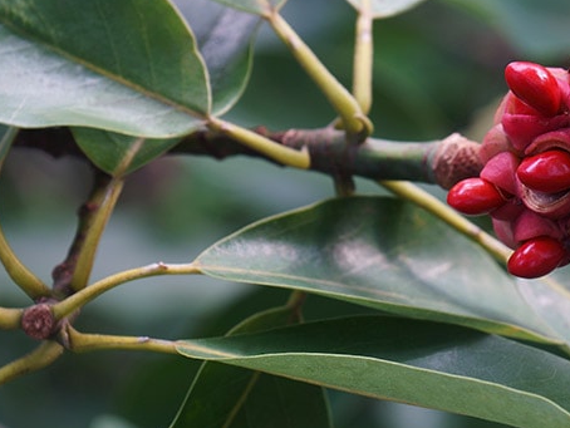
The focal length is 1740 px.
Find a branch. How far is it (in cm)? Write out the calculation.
Pixel: (320, 153)
Edge pixels: (19, 134), (478, 161)
Size in pixels = sqrt((478 - 19)^2 + (161 - 134)^2) = 460 px
Real size: about 8.5 cm
Distance from the camera = focal length * real size / size in pixels = 1740 * 8.5 / 460 = 32.2 cm
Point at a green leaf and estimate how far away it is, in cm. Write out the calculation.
Pixel: (377, 264)
Edge pixels: (204, 251), (548, 326)
Size in pixels = sqrt((548 - 204)^2 + (326 - 251)^2) = 352 px
Real size: about 6.4 cm
Distance from the camera = focal length * real size / size in pixels = 1740 * 6.4 / 352 = 31.6 cm
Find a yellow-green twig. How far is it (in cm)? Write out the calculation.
Pixel: (117, 281)
Edge pixels: (50, 308), (193, 264)
Size in pixels = sqrt((193 - 50)^2 + (308 - 264)^2) = 150 px
Real size: about 2.6 cm
Distance from the camera = focal length * real size / size in pixels = 1740 * 2.6 / 150 = 30.2 cm
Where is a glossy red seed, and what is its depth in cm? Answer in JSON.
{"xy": [550, 171], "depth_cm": 27.8}
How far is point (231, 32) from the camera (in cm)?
35.9
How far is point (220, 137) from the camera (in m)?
0.328
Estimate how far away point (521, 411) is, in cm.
26.3
